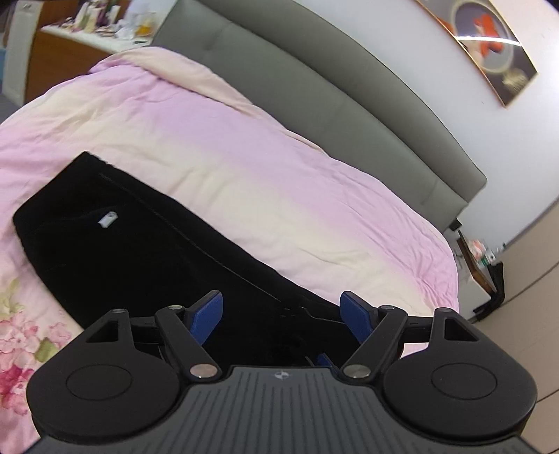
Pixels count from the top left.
> What's the spatial distance between the point at column 196, row 176 and the point at column 97, row 118?
1) 0.101 m
2) 0.293 m
3) 0.172 m
2
> Which object lies further away from the lens, the point at column 320, row 15 or the point at column 165, row 184?
1) the point at column 165, row 184
2) the point at column 320, row 15
2
> From where this photo was taken, how far away is the point at column 317, row 196?
1) 0.359 m
2) 0.166 m
3) 0.778 m
4) 1.683 m
3
> how far away is the point at column 165, row 184 from the point at column 448, row 224
1) 4.493 m
2) 2.598 m
3) 1.502 m
4) 7.770 m
3
> I'd like the distance from the camera to the point at column 97, row 118.
1) 0.762 m
2) 0.457 m
2
> Which of the two, the point at column 196, row 176 or the point at column 448, row 224, is further from the camera?
1) the point at column 448, row 224
2) the point at column 196, row 176
1
